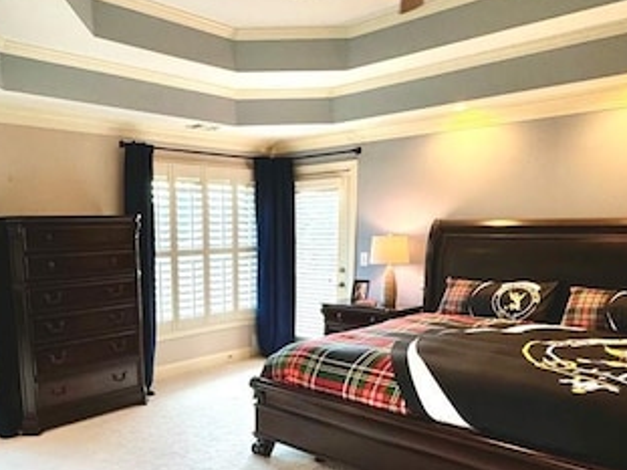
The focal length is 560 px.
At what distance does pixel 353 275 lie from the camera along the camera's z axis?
577cm

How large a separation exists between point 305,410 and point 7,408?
217 cm

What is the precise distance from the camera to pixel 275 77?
456 centimetres

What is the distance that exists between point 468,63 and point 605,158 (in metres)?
1.17

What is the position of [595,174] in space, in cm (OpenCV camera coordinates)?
(193, -37, 461)

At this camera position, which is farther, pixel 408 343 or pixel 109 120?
pixel 109 120

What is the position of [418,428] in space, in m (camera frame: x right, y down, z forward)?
(0.51, 0.97, 2.84)

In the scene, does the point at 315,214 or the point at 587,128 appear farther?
the point at 315,214

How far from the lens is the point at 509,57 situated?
444 centimetres

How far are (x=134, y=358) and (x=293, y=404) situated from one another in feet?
5.60

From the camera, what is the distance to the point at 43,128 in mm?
4196

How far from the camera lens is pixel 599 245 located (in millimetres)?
4468

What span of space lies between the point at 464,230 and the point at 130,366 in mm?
2962

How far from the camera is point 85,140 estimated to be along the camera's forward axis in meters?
4.52

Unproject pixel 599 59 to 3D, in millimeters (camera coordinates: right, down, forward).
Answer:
(1699, -1030, 4141)

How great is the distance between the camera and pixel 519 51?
4.39m

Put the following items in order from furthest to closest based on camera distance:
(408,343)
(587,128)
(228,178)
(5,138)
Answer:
(228,178) > (587,128) > (5,138) > (408,343)

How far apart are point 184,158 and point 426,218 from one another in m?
2.27

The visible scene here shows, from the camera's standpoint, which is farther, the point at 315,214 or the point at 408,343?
the point at 315,214

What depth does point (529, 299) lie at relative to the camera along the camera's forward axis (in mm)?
4357

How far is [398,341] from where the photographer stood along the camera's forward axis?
343 cm

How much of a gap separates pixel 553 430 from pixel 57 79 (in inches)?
140

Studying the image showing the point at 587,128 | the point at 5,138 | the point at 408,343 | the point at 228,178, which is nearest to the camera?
the point at 408,343
